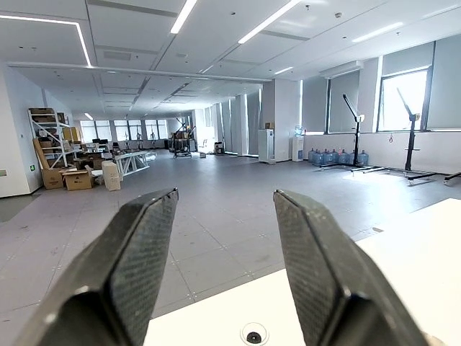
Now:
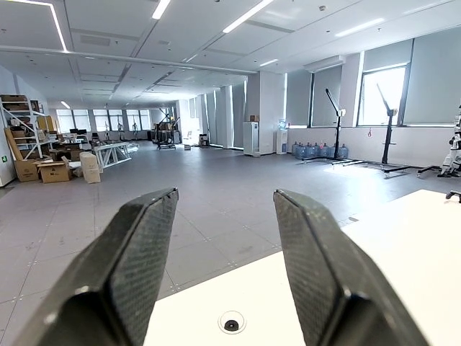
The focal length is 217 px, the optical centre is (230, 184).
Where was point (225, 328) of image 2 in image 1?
[248, 340]
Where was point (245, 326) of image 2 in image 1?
[268, 338]
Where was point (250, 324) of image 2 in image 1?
[272, 336]
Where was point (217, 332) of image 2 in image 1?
[238, 344]
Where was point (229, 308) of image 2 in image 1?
[250, 320]
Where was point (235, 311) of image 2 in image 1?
[257, 323]
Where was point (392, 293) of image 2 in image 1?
on the gripper
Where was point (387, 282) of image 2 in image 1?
on the gripper
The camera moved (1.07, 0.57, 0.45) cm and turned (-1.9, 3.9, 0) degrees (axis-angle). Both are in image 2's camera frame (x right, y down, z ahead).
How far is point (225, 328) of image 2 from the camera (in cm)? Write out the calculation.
Match in image 1: (248, 340)
Lens distortion: small
Corrected for the turn = (248, 340) rotated by (1.9, -3.9, 0) degrees = (233, 329)
Shift in x = 233 − 225 = 8 px, too small to triangulate
Depth by eye ≈ 43.3 cm
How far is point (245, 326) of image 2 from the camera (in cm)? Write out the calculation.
Match in image 1: (268, 338)
Lens distortion: small
Corrected for the turn = (268, 338) rotated by (1.9, -3.9, 0) degrees = (252, 326)
Shift in x = 252 − 245 = 7 px, too small to triangulate
Depth by eye ≈ 43.7 cm
